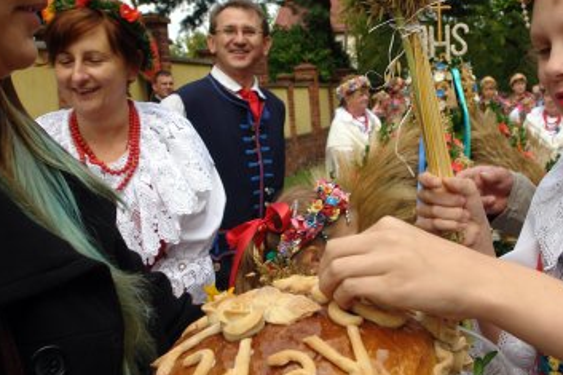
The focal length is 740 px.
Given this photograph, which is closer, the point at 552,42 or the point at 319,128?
the point at 552,42

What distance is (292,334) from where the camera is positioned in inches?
54.7

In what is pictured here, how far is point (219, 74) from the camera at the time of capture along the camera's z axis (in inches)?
213

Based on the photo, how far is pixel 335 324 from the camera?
4.58ft

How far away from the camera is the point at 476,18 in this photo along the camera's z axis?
1988cm

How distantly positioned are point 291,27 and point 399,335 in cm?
2117

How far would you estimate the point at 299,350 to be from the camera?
136cm

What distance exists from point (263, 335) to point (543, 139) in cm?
605

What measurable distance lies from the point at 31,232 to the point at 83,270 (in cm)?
10

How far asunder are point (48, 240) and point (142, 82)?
9.69 meters

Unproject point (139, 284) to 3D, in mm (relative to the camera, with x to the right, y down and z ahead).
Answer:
(-318, 219, 1719)

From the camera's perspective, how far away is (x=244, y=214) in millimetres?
5145

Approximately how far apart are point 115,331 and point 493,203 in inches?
76.9

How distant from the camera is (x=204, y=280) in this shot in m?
3.54

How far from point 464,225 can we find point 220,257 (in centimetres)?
227

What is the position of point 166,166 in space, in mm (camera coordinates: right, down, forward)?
(-537, -99, 3551)

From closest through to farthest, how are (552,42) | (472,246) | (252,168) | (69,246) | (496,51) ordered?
1. (69,246)
2. (552,42)
3. (472,246)
4. (252,168)
5. (496,51)

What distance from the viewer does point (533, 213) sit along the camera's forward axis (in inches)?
78.9

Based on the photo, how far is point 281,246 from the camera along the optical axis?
3335mm

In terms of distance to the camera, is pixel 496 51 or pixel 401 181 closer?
pixel 401 181

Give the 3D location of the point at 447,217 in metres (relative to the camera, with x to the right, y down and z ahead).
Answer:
(0.44, 0.08, 1.94)

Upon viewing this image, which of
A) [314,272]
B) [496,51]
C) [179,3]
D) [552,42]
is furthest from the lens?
[496,51]

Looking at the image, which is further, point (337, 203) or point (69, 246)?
point (337, 203)
